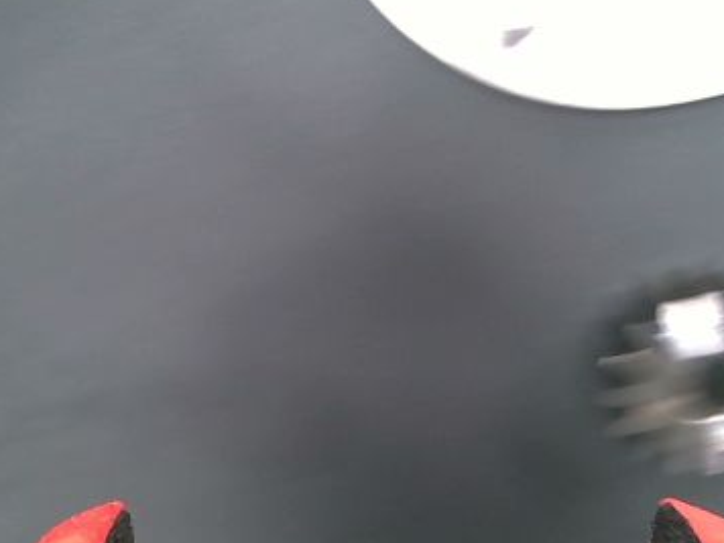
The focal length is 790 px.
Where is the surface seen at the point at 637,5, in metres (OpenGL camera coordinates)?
(0.054, 0.052, -0.162)

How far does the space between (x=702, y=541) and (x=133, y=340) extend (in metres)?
0.15

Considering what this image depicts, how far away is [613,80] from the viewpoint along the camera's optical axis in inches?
6.58

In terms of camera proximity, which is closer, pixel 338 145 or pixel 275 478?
pixel 338 145

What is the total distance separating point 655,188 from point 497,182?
35 millimetres

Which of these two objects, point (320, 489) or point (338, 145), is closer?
point (338, 145)

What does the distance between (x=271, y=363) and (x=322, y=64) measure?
7.3 centimetres

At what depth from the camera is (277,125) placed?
18.1cm

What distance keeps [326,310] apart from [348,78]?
0.06 m

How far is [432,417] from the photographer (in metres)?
0.20

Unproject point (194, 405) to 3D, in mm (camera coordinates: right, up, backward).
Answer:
(-44, -35, -203)

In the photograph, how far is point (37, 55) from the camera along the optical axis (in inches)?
7.09

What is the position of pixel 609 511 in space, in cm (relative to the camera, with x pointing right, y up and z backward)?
(6.4, -6.2, -20.1)

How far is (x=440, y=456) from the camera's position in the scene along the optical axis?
20.1 centimetres

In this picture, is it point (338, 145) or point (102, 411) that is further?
point (102, 411)

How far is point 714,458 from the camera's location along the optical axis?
19.5 cm

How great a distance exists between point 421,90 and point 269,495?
0.11 metres

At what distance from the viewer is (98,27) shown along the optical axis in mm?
177

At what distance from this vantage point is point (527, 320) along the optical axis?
19.0 cm

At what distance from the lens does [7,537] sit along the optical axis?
219 mm

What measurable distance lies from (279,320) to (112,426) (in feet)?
0.18
